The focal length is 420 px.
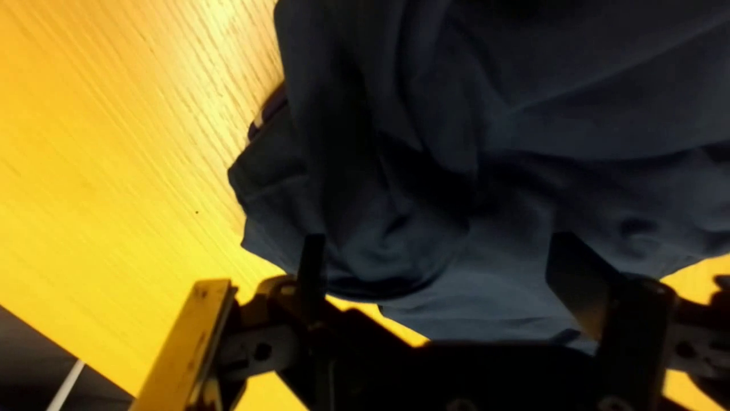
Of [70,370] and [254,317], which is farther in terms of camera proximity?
[70,370]

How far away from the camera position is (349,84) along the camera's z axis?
0.451 feet

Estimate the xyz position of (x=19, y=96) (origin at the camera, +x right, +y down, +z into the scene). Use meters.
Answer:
(-0.161, -0.051, 0.196)

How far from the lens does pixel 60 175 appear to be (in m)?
0.223

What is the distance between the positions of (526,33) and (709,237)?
0.105 m

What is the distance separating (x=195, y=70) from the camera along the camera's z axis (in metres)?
0.188

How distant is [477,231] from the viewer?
6.50 inches

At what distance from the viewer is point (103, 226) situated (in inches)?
9.68

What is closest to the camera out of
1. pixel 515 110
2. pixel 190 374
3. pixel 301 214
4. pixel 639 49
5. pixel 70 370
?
pixel 190 374

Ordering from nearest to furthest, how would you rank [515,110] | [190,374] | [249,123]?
[190,374] → [515,110] → [249,123]

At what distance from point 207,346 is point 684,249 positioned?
0.536 ft

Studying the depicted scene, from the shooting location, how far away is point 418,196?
145mm

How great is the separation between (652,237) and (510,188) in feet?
0.172

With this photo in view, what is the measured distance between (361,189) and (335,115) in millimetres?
27

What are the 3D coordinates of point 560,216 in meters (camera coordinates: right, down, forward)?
(0.075, 0.004, 0.161)

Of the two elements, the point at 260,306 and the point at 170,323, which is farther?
the point at 170,323

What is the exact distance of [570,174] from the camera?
15.5 centimetres

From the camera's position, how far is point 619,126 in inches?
5.36

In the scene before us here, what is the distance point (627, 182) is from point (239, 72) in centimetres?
16.3

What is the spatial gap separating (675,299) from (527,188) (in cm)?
6.0

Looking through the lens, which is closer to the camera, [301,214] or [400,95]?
[400,95]

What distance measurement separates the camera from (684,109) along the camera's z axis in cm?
12.8

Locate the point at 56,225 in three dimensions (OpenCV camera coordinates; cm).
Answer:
(-18.0, 1.1, 24.5)
